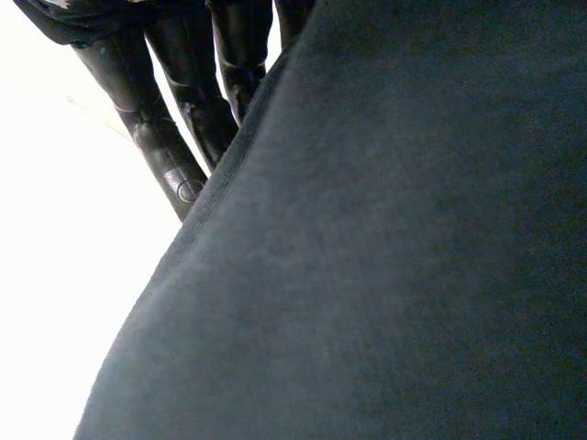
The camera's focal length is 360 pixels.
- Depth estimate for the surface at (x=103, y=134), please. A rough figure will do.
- 61 cm
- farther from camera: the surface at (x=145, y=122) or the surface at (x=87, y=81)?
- the surface at (x=87, y=81)
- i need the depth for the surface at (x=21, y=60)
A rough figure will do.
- 62 cm
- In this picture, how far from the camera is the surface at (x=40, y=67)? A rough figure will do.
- 62 cm
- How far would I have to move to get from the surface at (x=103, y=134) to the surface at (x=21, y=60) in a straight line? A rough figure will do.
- 20 cm
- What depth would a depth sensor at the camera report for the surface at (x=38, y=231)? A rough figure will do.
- 52 cm
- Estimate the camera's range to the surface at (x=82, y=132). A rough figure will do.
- 59 cm
